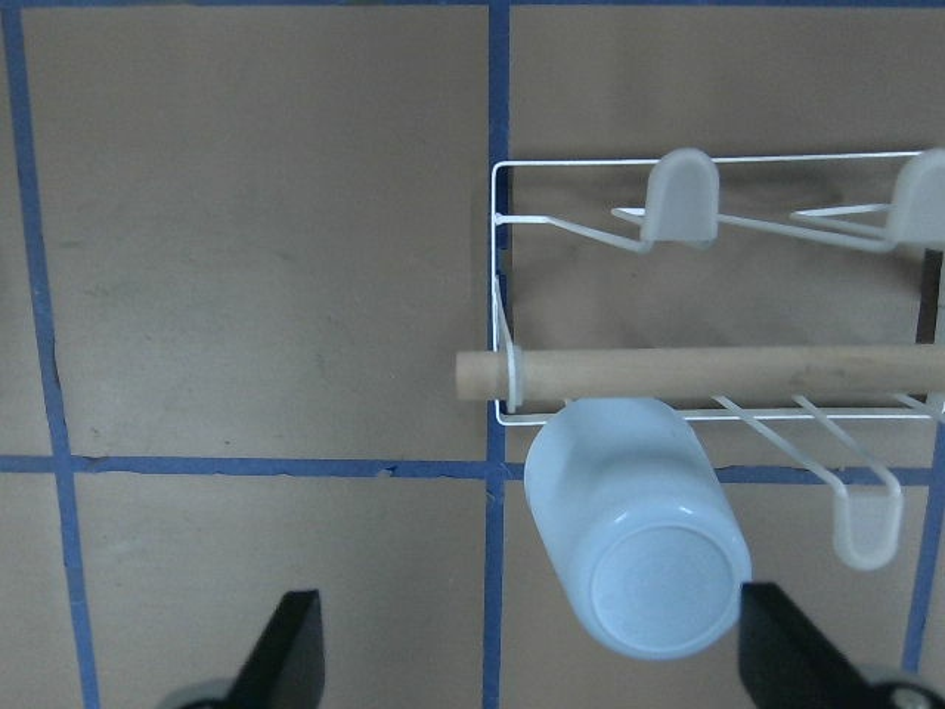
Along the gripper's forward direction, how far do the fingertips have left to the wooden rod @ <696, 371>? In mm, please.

The wooden rod @ <696, 371>: 28 millimetres.

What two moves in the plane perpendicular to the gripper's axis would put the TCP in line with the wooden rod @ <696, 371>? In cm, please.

It's 4.7 centimetres to the right and 5.0 centimetres up in the gripper's frame.

